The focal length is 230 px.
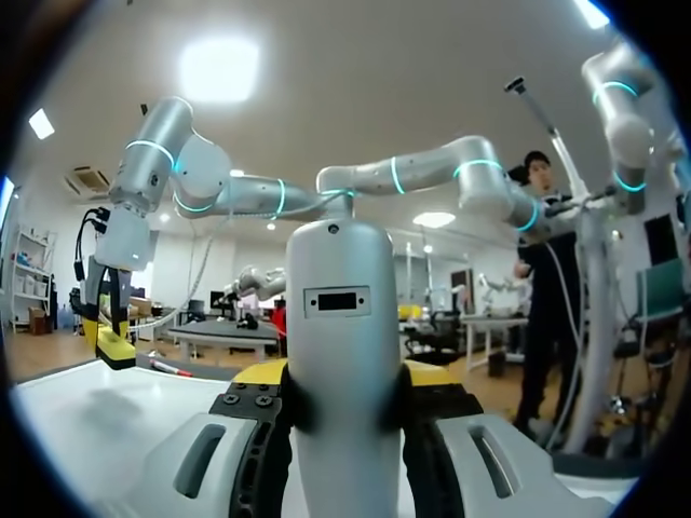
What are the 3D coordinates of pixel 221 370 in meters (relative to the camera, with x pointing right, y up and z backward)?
(-0.308, -0.247, -0.444)

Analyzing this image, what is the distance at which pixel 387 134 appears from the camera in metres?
2.105

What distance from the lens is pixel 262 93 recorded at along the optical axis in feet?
4.860

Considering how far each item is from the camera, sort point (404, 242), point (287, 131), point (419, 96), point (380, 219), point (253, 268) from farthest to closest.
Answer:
point (404, 242) > point (380, 219) > point (287, 131) > point (419, 96) > point (253, 268)

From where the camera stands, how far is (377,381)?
7.9 centimetres

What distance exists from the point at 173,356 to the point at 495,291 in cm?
529.6

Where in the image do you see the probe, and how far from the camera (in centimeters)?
(343,336), 8.0 centimeters

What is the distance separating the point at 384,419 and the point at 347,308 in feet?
0.160

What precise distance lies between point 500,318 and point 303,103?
3366 millimetres

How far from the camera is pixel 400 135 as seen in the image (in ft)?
6.905

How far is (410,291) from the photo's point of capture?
480.2cm

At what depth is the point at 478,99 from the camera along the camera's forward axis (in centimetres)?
144.7

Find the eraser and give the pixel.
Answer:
(111, 343)

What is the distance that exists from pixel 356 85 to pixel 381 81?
8.49 inches

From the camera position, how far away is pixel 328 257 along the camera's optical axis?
0.281 ft

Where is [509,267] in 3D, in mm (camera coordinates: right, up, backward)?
(2962, 2, -3560)

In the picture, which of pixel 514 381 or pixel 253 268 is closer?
pixel 253 268

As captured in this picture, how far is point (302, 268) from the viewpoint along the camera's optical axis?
8.7 cm

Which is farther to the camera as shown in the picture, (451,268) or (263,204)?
(451,268)
